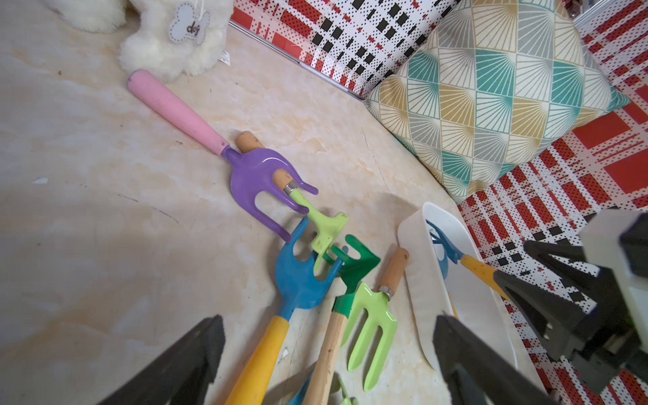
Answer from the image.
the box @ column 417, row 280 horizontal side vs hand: right
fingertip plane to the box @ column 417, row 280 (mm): 193
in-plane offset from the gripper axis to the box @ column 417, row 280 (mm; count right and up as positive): 136, -169
